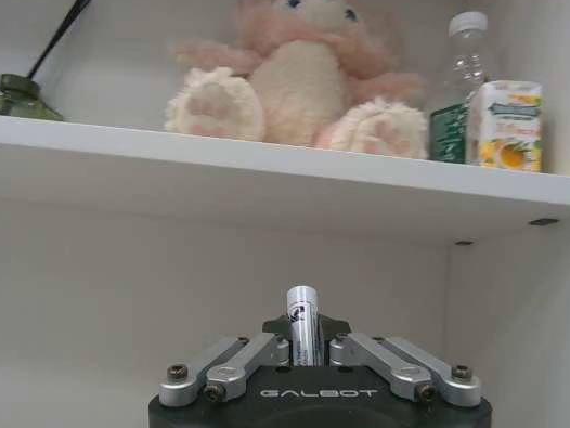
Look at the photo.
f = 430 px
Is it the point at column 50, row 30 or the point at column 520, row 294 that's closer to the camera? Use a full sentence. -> Of the point at column 50, row 30 and the point at column 520, row 294, the lower depth value goes to the point at column 520, row 294.
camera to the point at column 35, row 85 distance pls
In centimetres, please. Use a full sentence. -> Looking through the camera, the point at column 35, row 85 is about 49.3 cm away.
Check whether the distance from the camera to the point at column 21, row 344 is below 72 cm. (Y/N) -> Y
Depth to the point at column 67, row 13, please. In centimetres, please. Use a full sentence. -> The z-distance from the camera to the point at column 67, row 13 is 51.7 cm.
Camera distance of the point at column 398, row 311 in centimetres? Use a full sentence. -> From the lens, the point at column 398, row 311 is about 48.0 cm away.
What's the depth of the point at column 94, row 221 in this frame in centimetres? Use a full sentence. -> The point at column 94, row 221 is at a depth of 49.8 cm.
